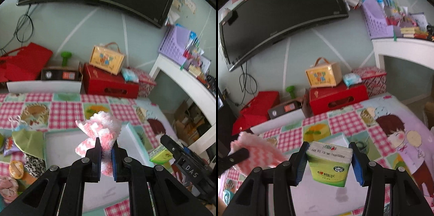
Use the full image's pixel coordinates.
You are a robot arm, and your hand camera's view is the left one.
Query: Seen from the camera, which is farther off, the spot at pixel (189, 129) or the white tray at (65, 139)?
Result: The spot at pixel (189, 129).
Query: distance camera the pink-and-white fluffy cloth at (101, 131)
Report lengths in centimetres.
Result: 10.8 cm.
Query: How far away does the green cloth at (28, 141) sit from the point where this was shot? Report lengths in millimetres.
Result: 183 mm.
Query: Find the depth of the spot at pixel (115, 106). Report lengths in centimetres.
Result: 45.9 cm.
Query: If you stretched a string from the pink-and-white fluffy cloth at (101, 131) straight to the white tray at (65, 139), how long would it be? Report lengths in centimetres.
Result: 21.5 cm.
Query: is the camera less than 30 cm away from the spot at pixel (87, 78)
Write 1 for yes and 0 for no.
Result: 0
